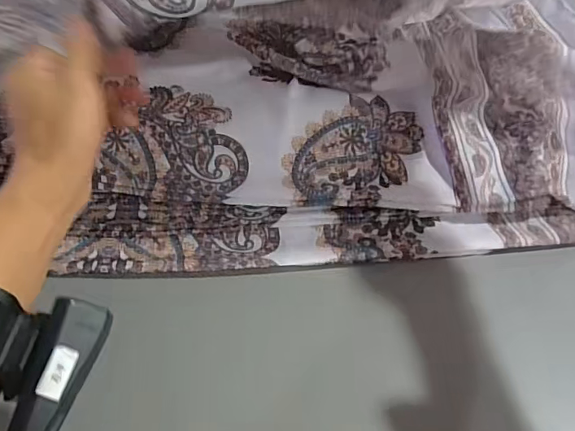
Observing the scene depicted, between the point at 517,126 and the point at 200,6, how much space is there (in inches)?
14.22

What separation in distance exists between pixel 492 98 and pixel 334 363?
0.312m

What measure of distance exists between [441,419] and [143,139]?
0.367m

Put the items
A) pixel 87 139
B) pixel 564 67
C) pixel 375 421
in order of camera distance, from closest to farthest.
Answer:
1. pixel 87 139
2. pixel 375 421
3. pixel 564 67

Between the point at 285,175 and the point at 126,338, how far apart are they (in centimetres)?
21.8

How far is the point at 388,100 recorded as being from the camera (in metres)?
0.536

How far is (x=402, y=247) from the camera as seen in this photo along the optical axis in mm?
479

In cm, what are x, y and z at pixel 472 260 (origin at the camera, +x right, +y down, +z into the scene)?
(17.2, 4.1, 48.3)

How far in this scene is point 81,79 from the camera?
29.0cm

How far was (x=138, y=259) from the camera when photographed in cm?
45.5

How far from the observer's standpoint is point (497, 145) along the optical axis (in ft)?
1.671

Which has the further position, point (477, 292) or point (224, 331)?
point (477, 292)

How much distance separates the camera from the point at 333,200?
1.606 feet

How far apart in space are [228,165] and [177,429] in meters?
0.246

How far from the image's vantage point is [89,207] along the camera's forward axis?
18.95 inches

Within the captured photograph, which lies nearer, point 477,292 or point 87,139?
point 87,139

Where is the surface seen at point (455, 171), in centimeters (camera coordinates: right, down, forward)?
(16.6, -4.6, 50.4)

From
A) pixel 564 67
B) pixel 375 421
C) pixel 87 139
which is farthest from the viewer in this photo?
pixel 564 67

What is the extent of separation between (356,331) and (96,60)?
311 mm

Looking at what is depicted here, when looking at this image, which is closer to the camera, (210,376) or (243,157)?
(210,376)

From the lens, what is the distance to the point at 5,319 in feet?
0.770

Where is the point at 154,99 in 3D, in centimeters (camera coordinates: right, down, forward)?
(-15.1, -13.1, 52.6)

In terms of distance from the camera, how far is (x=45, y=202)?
26.5cm
